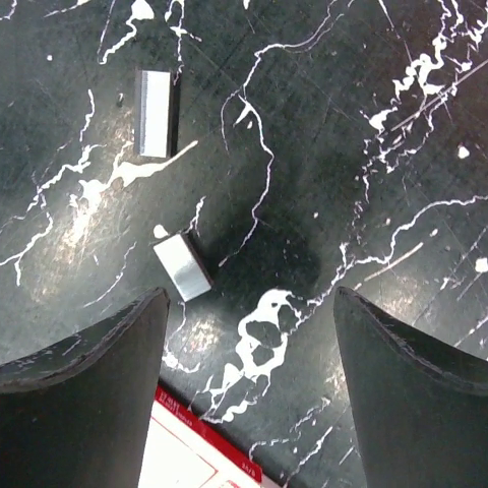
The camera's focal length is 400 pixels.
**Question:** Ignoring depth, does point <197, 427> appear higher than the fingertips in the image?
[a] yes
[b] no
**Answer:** [b]

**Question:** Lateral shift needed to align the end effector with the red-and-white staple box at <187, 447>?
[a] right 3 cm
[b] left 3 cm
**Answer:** [b]

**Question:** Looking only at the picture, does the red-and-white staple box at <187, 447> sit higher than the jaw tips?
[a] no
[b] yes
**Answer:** [a]

